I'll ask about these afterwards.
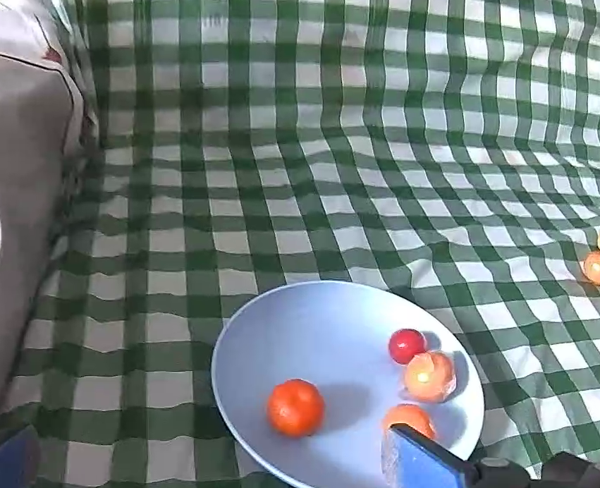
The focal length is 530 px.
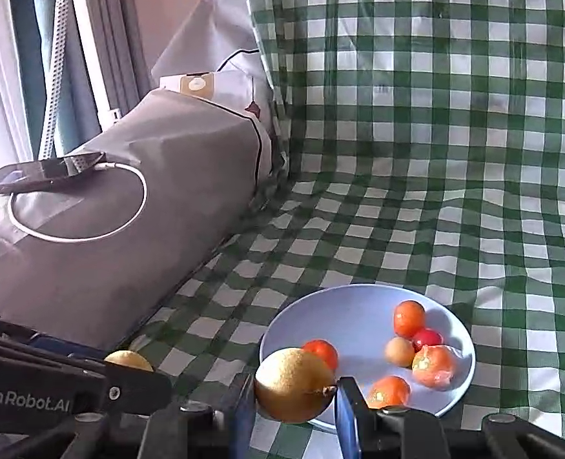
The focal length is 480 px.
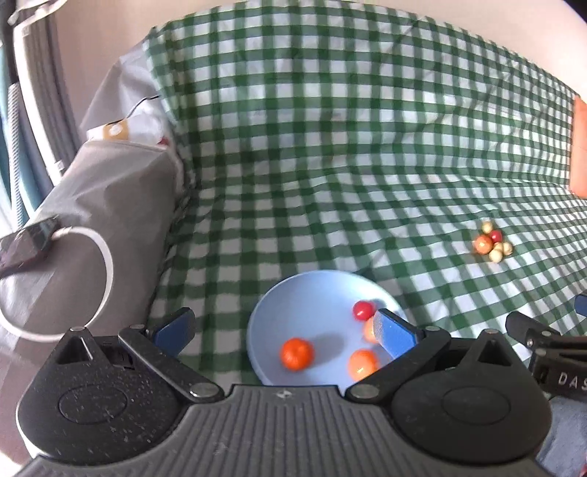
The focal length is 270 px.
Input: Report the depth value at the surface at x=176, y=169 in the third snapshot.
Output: Somewhere near 44.4 cm.
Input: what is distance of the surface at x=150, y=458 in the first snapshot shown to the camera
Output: About 29.0 cm from the camera.
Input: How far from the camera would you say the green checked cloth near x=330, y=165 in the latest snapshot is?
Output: Looks like 58.5 cm.
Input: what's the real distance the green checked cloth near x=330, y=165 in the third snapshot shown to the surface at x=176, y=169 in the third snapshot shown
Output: I get 32.8 cm.
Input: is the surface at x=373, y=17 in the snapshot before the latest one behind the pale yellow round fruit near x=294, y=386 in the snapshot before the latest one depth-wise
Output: Yes
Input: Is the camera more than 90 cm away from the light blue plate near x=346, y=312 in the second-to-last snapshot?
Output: No
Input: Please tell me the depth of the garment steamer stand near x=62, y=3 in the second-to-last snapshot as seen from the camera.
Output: Somewhere near 74.3 cm.
